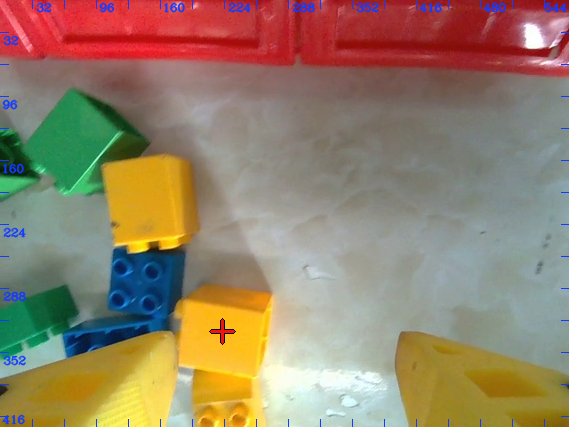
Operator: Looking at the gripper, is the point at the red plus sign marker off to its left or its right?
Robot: It's left for the point at the red plus sign marker.
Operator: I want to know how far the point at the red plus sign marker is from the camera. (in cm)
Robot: I'd estimate 15.9 centimeters.
